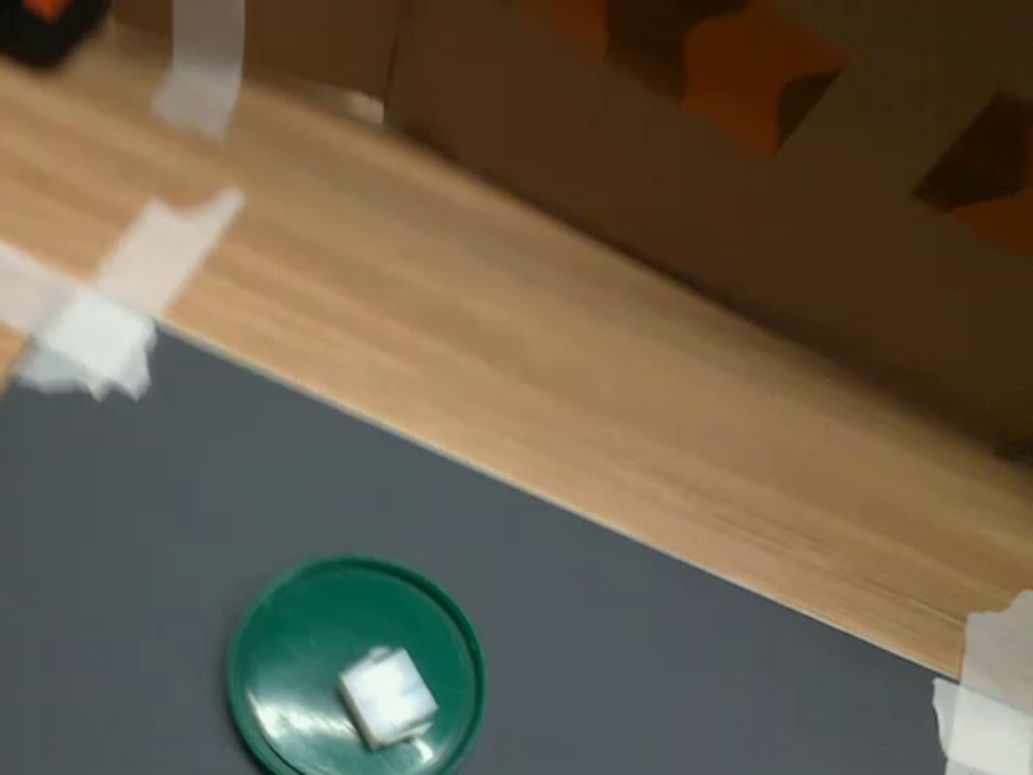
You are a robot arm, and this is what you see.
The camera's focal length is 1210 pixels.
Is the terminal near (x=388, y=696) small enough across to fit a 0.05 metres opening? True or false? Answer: true
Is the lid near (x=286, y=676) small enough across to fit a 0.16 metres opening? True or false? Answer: true
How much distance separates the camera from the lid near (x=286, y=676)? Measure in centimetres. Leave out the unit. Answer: 41.1
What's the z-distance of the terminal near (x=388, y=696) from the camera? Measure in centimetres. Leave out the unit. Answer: 40.7
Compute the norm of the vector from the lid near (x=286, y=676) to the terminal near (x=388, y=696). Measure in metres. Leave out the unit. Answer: 0.035
